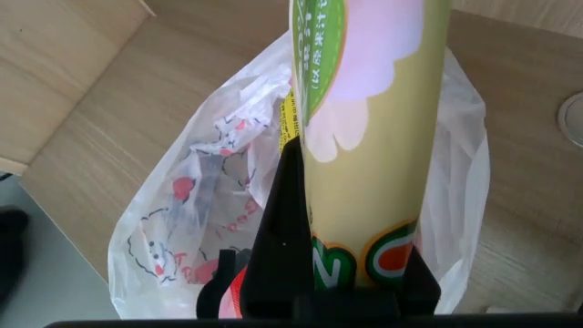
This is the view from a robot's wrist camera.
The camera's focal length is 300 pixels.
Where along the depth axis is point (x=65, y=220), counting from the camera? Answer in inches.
14.9 inches.
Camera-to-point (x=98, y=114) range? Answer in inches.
The camera is 16.5 inches from point (x=98, y=114).
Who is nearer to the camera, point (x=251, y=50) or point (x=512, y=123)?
Going with point (x=512, y=123).
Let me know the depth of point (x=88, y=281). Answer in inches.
44.9 inches.
